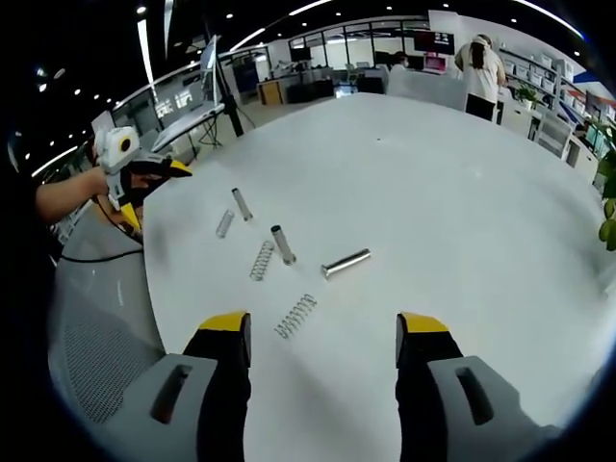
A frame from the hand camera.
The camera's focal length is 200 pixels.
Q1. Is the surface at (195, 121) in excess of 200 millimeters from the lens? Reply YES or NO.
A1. YES

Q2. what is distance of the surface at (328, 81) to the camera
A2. roughly 395.0 centimeters

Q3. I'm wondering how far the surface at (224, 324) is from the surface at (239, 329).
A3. roughly 0.8 centimeters

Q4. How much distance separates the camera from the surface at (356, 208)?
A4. roughly 29.8 centimeters

